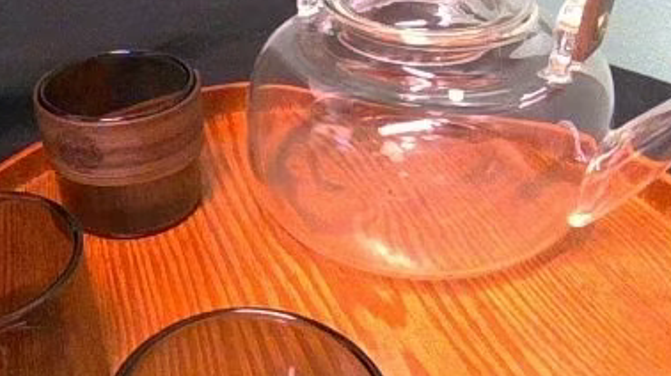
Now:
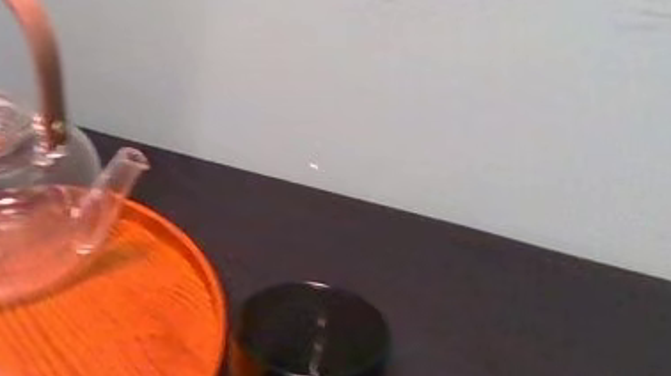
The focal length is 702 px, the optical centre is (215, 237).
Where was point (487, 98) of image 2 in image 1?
out of view
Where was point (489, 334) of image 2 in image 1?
out of view
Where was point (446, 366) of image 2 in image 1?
out of view
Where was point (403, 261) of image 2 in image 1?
out of view
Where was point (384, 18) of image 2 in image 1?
out of view
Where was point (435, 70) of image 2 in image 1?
out of view
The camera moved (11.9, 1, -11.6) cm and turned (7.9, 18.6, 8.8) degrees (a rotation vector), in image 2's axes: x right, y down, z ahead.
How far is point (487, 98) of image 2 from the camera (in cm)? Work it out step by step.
Match in image 1: out of view, so can't triangulate
Estimated depth ≈ 44.3 cm
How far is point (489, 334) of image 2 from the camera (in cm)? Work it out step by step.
Match in image 1: out of view, so can't triangulate
Estimated depth ≈ 37.4 cm
